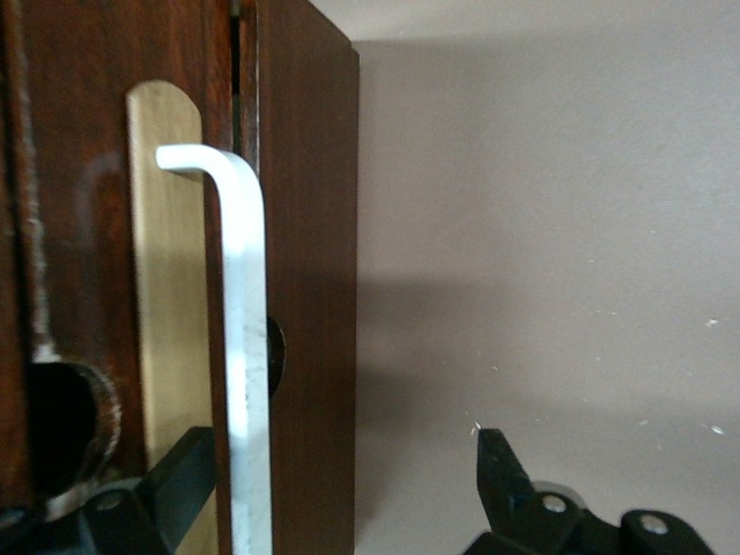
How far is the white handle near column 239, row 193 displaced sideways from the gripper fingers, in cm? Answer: 3.0cm to the left
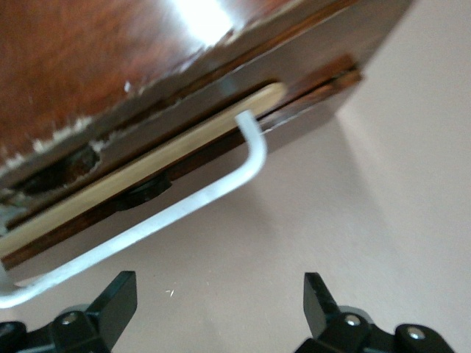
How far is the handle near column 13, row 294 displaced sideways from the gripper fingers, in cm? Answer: 10.3cm to the left
